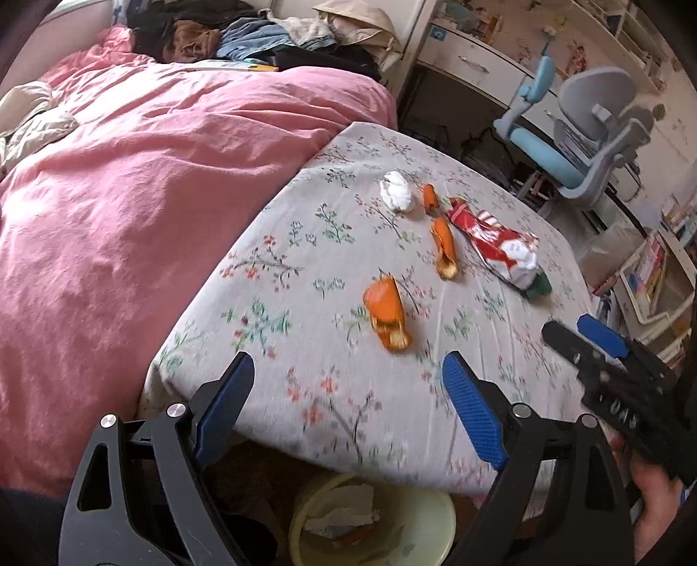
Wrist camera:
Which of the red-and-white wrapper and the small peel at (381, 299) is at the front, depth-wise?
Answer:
the small peel
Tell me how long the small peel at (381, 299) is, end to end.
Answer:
5.0 cm
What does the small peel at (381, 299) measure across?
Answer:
2.3 cm
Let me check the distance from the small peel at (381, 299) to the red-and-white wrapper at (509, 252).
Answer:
16.8 cm
